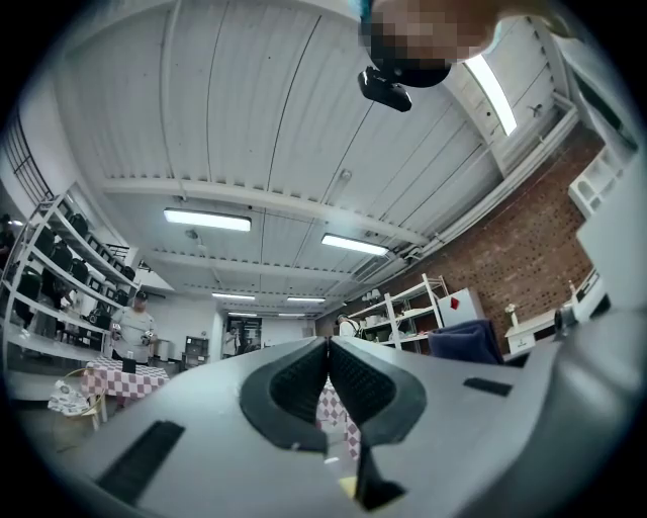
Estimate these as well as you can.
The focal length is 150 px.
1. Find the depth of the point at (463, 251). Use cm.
226.1 centimetres
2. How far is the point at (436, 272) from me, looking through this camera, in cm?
272.1 centimetres
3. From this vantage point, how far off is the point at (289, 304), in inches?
203.0 inches
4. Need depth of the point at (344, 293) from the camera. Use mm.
5400 millimetres
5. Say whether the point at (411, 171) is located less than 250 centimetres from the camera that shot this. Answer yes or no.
Yes
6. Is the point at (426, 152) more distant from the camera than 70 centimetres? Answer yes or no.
Yes
